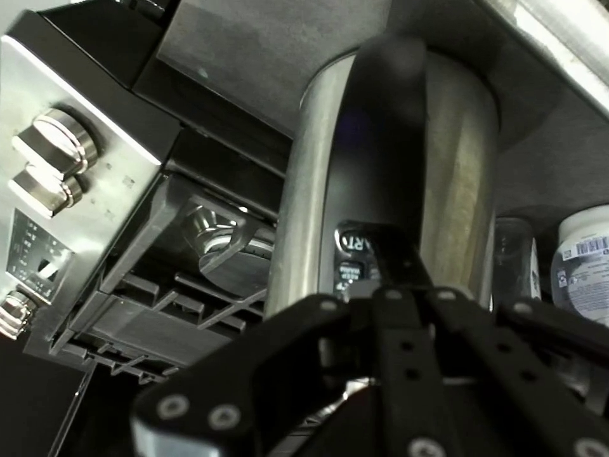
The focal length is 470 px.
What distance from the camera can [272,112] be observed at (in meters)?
0.384

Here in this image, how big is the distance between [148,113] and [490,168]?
0.806 ft

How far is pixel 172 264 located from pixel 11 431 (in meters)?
1.201

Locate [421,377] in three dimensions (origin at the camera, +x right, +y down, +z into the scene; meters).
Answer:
(0.022, 0.028, 0.087)

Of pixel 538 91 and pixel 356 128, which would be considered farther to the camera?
pixel 538 91

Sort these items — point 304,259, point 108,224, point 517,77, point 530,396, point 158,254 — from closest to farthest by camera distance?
point 530,396, point 304,259, point 517,77, point 108,224, point 158,254

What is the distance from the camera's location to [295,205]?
29.6cm

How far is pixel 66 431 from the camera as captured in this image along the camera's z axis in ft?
4.399

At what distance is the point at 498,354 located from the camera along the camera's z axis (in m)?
0.095

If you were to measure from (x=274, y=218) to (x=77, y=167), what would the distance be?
15.2 centimetres

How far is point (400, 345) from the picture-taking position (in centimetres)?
9.7

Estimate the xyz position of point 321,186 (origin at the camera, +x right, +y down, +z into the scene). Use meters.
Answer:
(0.011, -0.026, 0.285)

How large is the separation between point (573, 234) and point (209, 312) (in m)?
0.383

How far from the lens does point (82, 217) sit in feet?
1.489

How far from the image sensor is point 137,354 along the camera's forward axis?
0.773 meters

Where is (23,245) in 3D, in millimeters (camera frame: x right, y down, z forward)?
(-353, 21, 592)

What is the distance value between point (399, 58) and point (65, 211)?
1.224 feet

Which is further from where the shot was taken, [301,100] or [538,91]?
[301,100]

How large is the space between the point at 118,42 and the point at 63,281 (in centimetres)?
37.2

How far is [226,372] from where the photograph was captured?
9.5 cm

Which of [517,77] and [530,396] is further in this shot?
[517,77]

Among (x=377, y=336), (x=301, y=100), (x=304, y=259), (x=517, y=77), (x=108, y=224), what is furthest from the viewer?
(x=108, y=224)

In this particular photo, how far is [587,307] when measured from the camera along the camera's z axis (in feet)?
1.173
